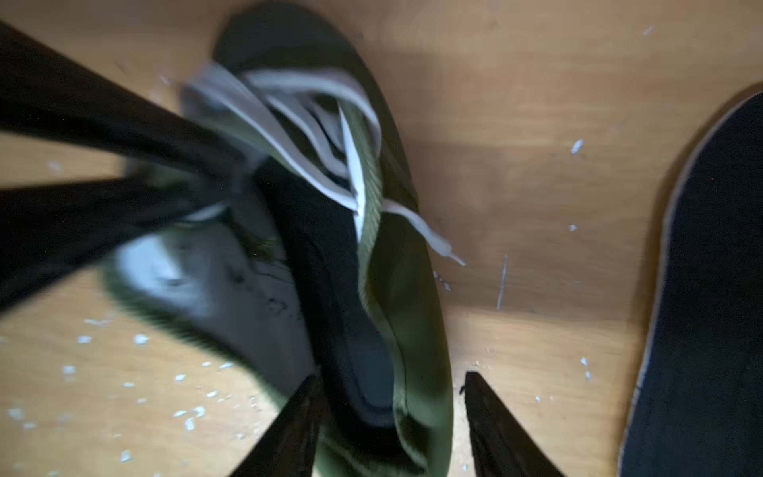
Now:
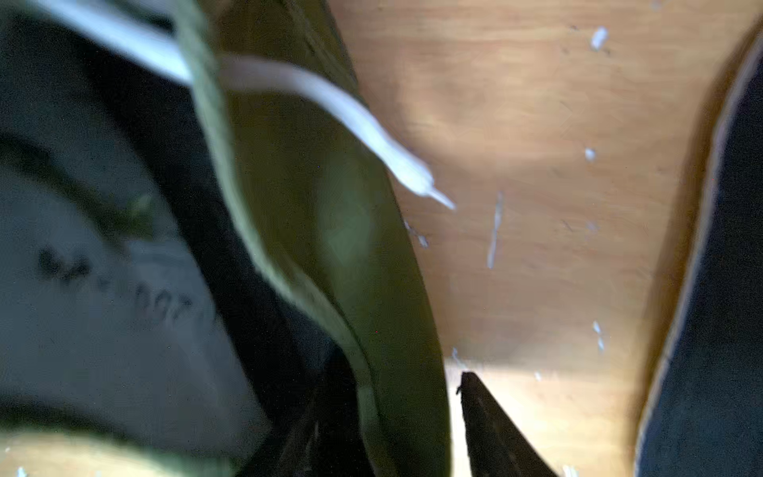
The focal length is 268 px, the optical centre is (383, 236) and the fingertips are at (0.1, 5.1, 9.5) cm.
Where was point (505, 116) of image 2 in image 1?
[510, 200]
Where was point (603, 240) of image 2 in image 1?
[585, 291]
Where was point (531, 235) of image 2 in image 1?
[530, 286]
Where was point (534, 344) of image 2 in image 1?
[533, 371]
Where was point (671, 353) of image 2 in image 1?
[642, 384]
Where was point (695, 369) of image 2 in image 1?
[662, 399]
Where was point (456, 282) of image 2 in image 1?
[471, 319]
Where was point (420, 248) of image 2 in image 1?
[445, 292]
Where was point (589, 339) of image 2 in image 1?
[578, 372]
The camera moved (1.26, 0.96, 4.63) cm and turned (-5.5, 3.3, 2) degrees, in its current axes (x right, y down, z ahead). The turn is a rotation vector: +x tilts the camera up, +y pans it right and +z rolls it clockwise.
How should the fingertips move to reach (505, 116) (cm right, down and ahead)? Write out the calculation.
Match in image 1: (510, 200)
Lens distortion: small, but non-square pixels can throw off triangulation
Depth ≈ 11.7 cm
Right of the camera ≈ 5.3 cm
Down from the camera ≈ -4.9 cm
Offset = (right, down, depth) - fingertips = (5.3, -4.9, 11.7) - (0.1, 5.1, 9.5) = (5.2, -10.0, 2.2) cm
If I closed now, would that point be between the fingertips? no
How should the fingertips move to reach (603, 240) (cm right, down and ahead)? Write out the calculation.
Match in image 1: (585, 291)
Lens distortion: small
Corrected for the turn = (585, 291) rotated by (5.5, -3.3, -2) degrees = (561, 257)
Disparity in x = 561 - 603 = -42 px
Pixels from centre = 561 - 383 = 178 px
Depth = (focal length · move right - pixels from centre · move ahead) / disparity = (268 · 1.26 - 178 · 4.63) / (-42) = (337.68 - 824.14) / (-42) = -486.46 / (-42) = 11.6 cm
Right of the camera = (x - centre x) · depth / focal length = (603 - 383) · 11.6 / 268 = 9.5 cm
Down from the camera = (y - centre y) · depth / focal length = (240 - 236) · 11.6 / 268 = 0.2 cm
Offset = (right, down, depth) - fingertips = (9.5, 0.2, 11.6) - (0.1, 5.1, 9.5) = (9.4, -4.9, 2.1) cm
If I closed now, would that point be between the fingertips? no
